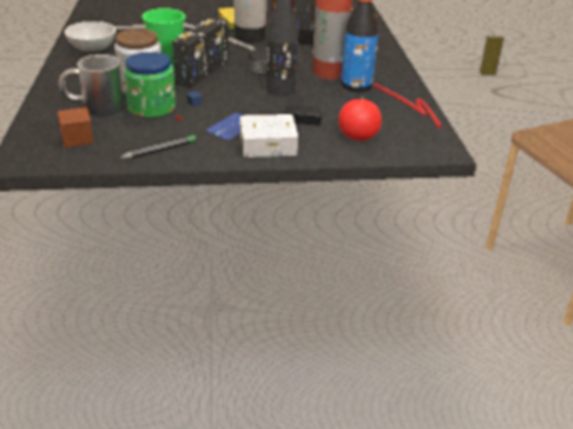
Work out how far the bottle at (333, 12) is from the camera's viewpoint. ~4.2 ft.
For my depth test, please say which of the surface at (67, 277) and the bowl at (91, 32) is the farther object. The surface at (67, 277).
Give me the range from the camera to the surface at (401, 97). ~4.3 ft.
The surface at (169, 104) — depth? ~3.9 ft.
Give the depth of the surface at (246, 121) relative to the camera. ~3.7 ft.
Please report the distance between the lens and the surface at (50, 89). ~4.2 ft.
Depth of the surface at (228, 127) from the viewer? ~3.9 ft.
